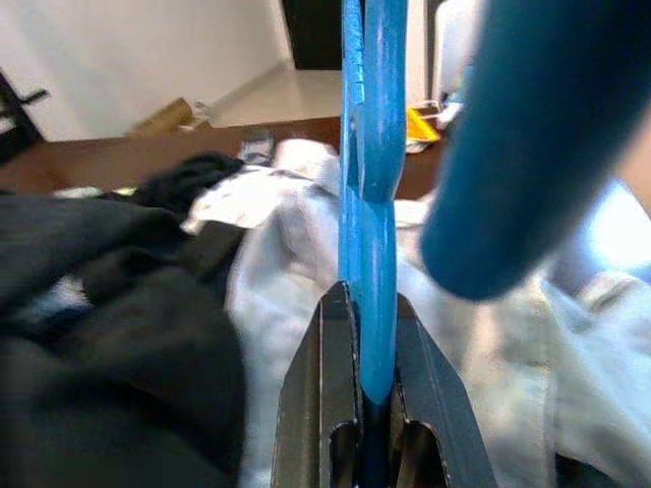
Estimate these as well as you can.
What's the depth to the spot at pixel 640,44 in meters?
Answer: The spot at pixel 640,44 sits about 0.064 m away.
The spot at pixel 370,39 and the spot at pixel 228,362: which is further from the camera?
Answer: My answer is the spot at pixel 228,362.
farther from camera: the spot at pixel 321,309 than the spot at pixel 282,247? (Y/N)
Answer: N
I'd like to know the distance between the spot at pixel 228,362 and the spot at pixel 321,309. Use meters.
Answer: Roughly 0.102 m.
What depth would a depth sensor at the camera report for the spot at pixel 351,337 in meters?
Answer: Maybe 0.078 m.
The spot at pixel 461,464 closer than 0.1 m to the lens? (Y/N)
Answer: Y
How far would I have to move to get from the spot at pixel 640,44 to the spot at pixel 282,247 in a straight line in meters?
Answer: ~0.177 m
